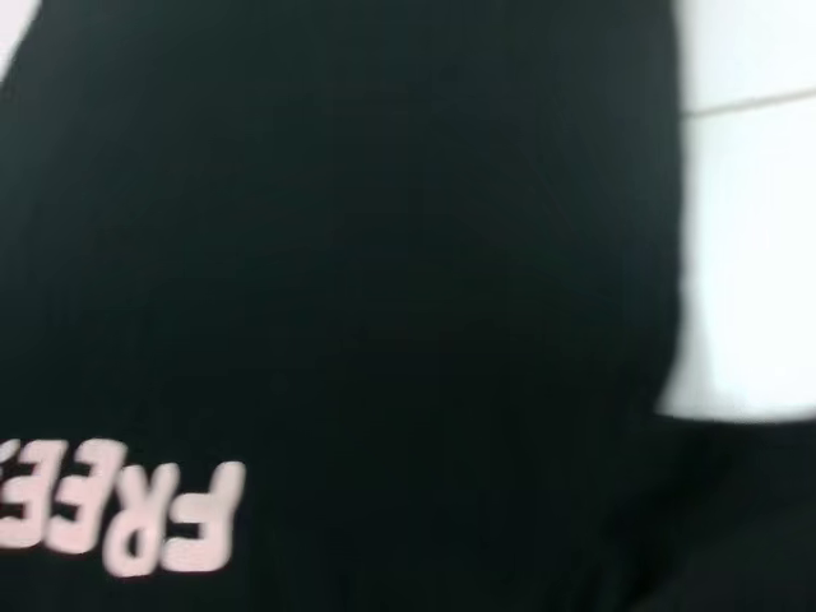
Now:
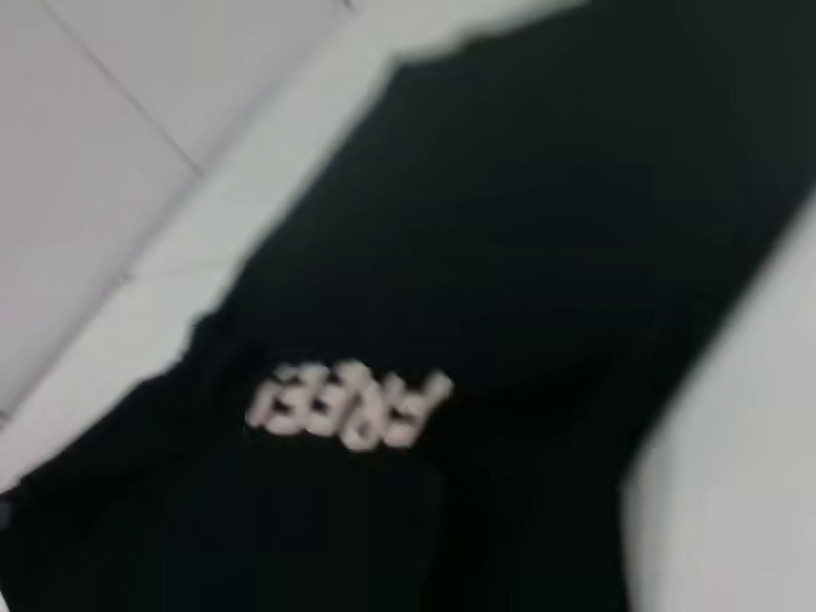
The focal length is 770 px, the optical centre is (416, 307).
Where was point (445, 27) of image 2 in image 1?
out of view
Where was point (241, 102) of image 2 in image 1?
out of view
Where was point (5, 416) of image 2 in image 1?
out of view
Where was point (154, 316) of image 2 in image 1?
out of view
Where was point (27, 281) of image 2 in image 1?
out of view
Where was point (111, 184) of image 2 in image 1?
out of view
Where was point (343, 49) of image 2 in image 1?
out of view
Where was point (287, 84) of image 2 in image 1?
out of view
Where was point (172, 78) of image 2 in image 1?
out of view
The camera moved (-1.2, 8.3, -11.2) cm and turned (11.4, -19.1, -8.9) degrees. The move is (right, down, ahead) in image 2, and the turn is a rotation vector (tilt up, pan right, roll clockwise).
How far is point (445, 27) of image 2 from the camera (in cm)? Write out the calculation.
In image 1: out of view, so can't triangulate
Estimated depth ≈ 104.0 cm
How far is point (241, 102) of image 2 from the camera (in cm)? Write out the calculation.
In image 1: out of view, so can't triangulate
Estimated depth ≈ 108.2 cm
